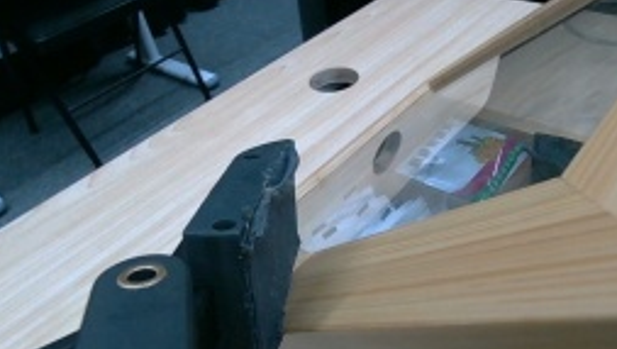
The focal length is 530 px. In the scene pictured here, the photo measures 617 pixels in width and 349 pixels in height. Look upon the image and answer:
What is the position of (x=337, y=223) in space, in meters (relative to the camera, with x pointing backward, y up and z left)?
(-0.274, -0.025, -0.016)

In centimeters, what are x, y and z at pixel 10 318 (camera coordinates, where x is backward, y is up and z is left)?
(-35.7, -9.1, 18.5)

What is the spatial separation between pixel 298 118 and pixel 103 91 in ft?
5.881

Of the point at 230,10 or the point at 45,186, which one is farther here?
the point at 230,10

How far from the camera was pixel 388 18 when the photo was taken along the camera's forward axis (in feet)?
2.037

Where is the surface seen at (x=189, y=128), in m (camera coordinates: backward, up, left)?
(-0.503, 0.042, 0.106)

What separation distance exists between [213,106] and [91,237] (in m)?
0.178

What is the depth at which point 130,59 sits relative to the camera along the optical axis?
227.3 centimetres

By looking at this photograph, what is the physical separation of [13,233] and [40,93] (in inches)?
74.19

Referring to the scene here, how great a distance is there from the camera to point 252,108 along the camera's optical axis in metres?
0.510

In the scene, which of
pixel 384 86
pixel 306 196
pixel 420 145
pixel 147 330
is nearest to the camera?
pixel 147 330

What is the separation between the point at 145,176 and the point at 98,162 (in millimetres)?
1296

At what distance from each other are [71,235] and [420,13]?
0.437 meters

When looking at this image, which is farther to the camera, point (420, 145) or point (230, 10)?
point (230, 10)

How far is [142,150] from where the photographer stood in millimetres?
486

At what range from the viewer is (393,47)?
56.0cm

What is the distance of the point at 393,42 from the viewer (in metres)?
0.571

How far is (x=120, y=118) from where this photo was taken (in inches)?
76.31

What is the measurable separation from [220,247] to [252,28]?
2.418 metres

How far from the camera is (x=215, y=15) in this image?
2.581 meters

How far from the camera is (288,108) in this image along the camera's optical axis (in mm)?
499

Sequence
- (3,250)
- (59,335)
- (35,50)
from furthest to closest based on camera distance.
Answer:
(35,50), (3,250), (59,335)
